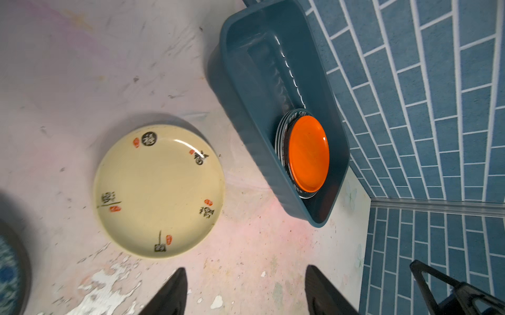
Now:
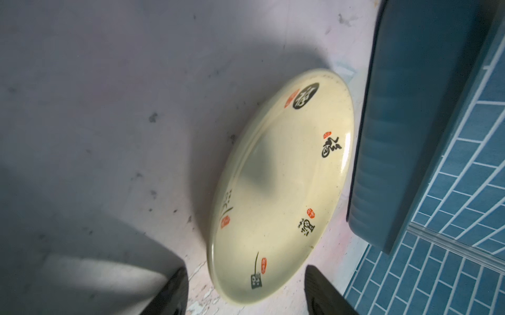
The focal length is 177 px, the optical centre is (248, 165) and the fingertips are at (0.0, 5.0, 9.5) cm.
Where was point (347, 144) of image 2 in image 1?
[212, 152]
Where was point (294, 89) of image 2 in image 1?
[131, 137]
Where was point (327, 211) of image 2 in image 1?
[220, 198]
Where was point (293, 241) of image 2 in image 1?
[197, 223]
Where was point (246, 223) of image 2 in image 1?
[138, 210]
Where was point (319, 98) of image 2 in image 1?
[163, 136]
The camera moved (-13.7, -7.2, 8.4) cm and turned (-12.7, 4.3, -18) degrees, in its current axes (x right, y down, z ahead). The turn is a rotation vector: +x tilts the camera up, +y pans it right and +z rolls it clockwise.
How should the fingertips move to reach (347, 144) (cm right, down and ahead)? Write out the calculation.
In image 1: (212, 152)
Lens distortion: small
With the camera's turn undone = (212, 152) rotated by (12.7, -4.3, 18) degrees = (209, 98)
Shift in x = 209 - 347 = -138 px
Pixels from centre = 209 - 248 = -39 px
Depth = (focal length × move right - pixels from centre × move ahead) / shift = (177 × (-13.7) - (-39) × 8.4) / (-138) = (-2424.9 - (-327.6)) / (-138) = -2097.3 / (-138) = 15.2 cm
Right of the camera = (x - centre x) × depth / focal length = (347 - 248) × 15.2 / 177 = 8.5 cm
Down from the camera = (y - centre y) × depth / focal length = (144 - 165) × 15.2 / 177 = -1.8 cm
From the fingertips = (right, down, depth) - fingertips = (8.5, -1.8, 15.2) - (0.0, 5.0, 9.5) = (8.5, -6.8, 5.7) cm
Between the fingers? no
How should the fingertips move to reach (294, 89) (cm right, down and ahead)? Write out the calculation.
In image 1: (131, 137)
Lens distortion: small
With the camera's turn undone = (131, 137) rotated by (12.7, -4.3, 18) degrees = (123, 49)
Shift in x = 123 - 294 = -171 px
Pixels from centre = 123 - 248 = -125 px
Depth = (focal length × move right - pixels from centre × move ahead) / shift = (177 × (-13.7) - (-125) × 8.4) / (-171) = (-2424.9 - (-1050)) / (-171) = -1374.9 / (-171) = 8.0 cm
Right of the camera ≈ 2.1 cm
Down from the camera ≈ -3.2 cm
From the fingertips = (right, down, depth) - fingertips = (2.1, -3.2, 8.0) - (0.0, 5.0, 9.5) = (2.1, -8.2, -1.5) cm
Between the fingers? no
